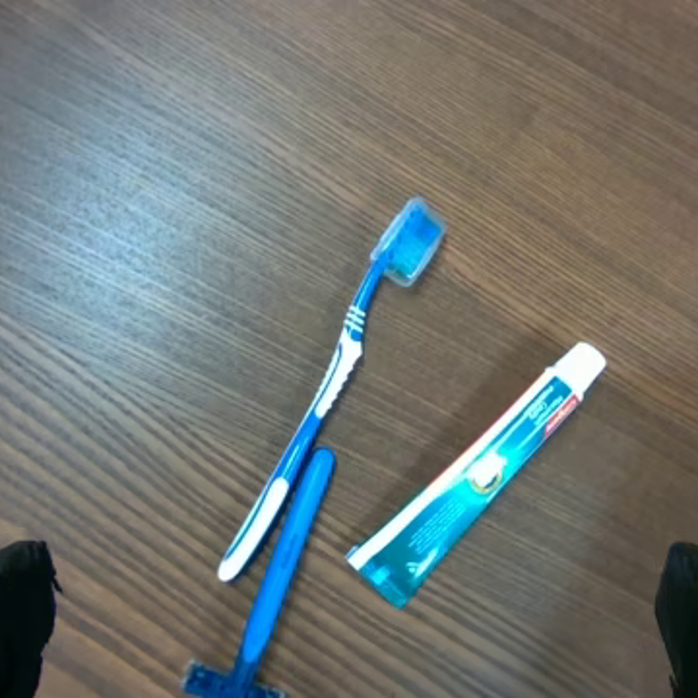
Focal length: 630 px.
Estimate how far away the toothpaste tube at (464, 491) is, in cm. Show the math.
True size ≈ 14.3 cm
Edges: (373, 583), (600, 356)
Size in the image = √((600 - 373)² + (583 - 356)²) = 321 px
Distance from the camera = focal length × true size / size in the image = 630 × 14.3 / 321 = 28.1 cm
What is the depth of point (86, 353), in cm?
27.2
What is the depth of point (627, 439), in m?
0.300
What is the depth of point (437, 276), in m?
0.297
